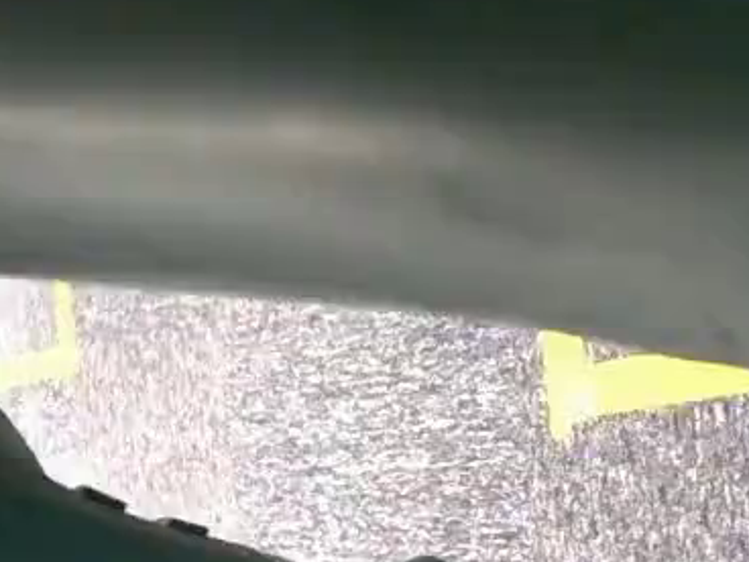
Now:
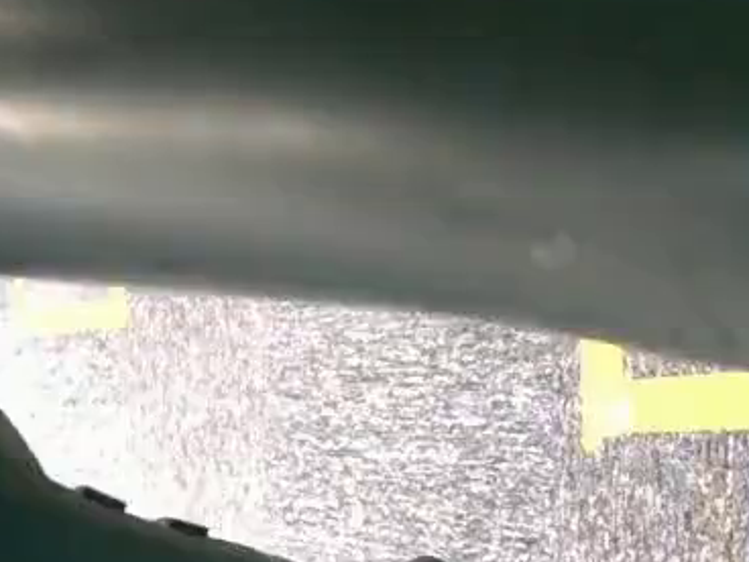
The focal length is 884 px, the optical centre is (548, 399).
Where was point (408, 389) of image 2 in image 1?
[373, 400]
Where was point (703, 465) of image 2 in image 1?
[672, 438]
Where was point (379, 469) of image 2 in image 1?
[351, 483]
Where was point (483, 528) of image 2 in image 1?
[461, 528]
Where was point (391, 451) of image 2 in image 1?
[361, 463]
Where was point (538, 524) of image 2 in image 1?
[515, 517]
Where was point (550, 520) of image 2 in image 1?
[527, 512]
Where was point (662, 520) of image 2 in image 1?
[637, 497]
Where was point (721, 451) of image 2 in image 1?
[688, 422]
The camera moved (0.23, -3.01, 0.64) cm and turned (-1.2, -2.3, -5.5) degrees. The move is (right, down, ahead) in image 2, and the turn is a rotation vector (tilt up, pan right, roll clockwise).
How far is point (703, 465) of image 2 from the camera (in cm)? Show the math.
Match in image 1: (672, 438)
Lens distortion: small
With the camera's turn undone = (672, 438) rotated by (1.2, 2.3, 5.5) degrees = (705, 433)
Parallax in y = 433 - 465 = -32 px
Pixels from centre = 433 - 399 = 34 px
Depth = (focal length · move down - pixels from centre · move ahead) / parallax = (884 · (-3.01) - 34 · 0.64) / (-32) = (-2660.84 - 21.76) / (-32) = -2682.6 / (-32) = 83.8 cm
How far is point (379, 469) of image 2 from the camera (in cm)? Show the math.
Match in image 1: (351, 483)
Lens distortion: small
With the camera's turn undone = (351, 483) rotated by (1.2, 2.3, 5.5) degrees = (382, 446)
Parallax in y = 446 - 469 = -23 px
Pixels from centre = 446 - 399 = 47 px
Depth = (focal length · move down - pixels from centre · move ahead) / parallax = (884 · (-3.01) - 47 · 0.64) / (-23) = (-2660.84 - 30.08) / (-23) = -2690.92 / (-23) = 117.0 cm
